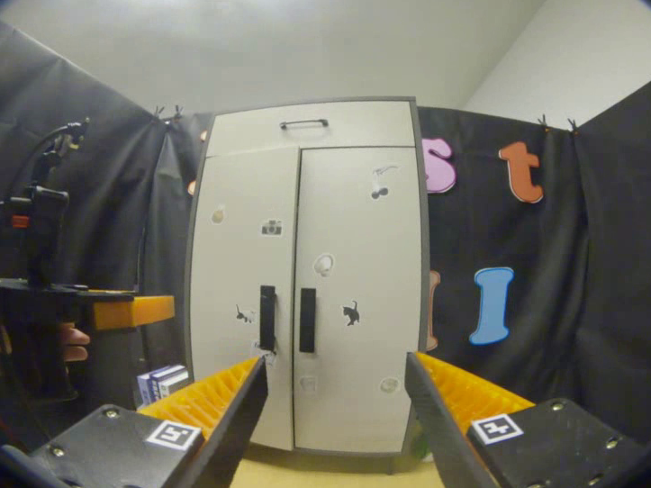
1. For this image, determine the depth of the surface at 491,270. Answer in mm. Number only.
885
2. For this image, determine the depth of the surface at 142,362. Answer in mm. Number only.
838
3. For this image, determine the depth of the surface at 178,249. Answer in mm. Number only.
979
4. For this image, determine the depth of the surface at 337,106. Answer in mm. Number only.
642
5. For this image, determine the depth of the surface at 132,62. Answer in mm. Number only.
1565
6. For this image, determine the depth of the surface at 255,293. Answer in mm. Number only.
584
